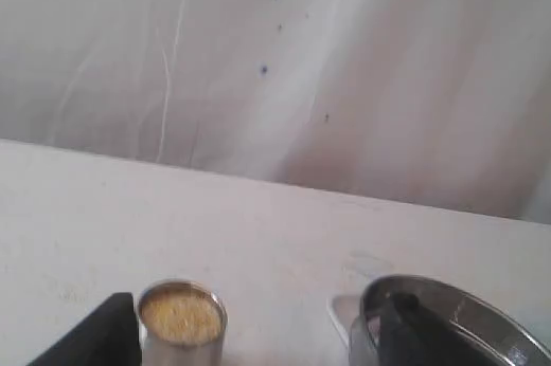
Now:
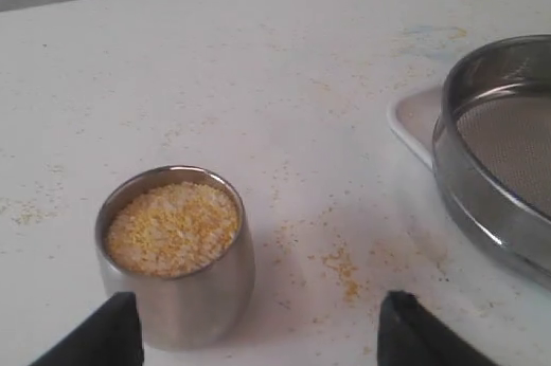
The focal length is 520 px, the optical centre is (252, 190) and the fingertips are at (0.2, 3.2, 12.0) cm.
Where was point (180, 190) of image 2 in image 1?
[190, 299]
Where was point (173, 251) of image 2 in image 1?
[180, 332]
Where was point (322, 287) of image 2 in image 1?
out of view
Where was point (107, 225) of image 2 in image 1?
[142, 306]
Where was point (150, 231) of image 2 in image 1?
[169, 316]
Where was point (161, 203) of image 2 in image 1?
[177, 303]
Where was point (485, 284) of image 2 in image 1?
out of view
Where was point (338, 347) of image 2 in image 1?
out of view
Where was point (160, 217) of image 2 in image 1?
[176, 310]
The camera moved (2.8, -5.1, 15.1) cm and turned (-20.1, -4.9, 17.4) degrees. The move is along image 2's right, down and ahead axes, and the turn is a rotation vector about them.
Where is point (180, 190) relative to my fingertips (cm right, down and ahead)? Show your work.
In image 1: (190, 299)
Lens distortion: small
Without the rotation = (190, 299) rotated by (20.1, 4.9, -17.4) degrees = (242, 124)
Shift in y = 124 - 190 = -66 px
Pixels from centre = 124 - 190 = -66 px
Depth = (focal length * move down - pixels from centre * move ahead) / shift = (520 * (-5.1) - (-66) * 15.1) / (-66) = (-2652 - (-996.6)) / (-66) = -1655.4 / (-66) = 25.1 cm
Right of the camera = (x - centre x) * depth / focal length = (180 - 252) * 25.1 / 520 = -3.5 cm
Down from the camera = (y - centre y) * depth / focal length = (190 - 190) * 25.1 / 520 = 0.0 cm
Offset = (right, down, depth) - fingertips = (-3.5, 0.0, 25.1) - (0.2, 3.2, 12.0) = (-3.7, -3.2, 13.1) cm
Between the fingers? no
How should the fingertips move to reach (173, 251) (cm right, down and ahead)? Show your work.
In image 1: (180, 332)
Lens distortion: small
Without the rotation = (180, 332) rotated by (20.1, 4.9, -17.4) degrees = (243, 156)
Shift in y = 156 - 251 = -95 px
Pixels from centre = 156 - 190 = -34 px
Depth = (focal length * move down - pixels from centre * move ahead) / shift = (520 * (-5.1) - (-34) * 15.1) / (-95) = (-2652 - (-513.4)) / (-95) = -2138.6 / (-95) = 22.5 cm
Right of the camera = (x - centre x) * depth / focal length = (173 - 252) * 22.5 / 520 = -3.4 cm
Down from the camera = (y - centre y) * depth / focal length = (251 - 190) * 22.5 / 520 = 2.6 cm
Offset = (right, down, depth) - fingertips = (-3.4, 2.6, 22.5) - (0.2, 3.2, 12.0) = (-3.6, -0.6, 10.5) cm
Between the fingers? no
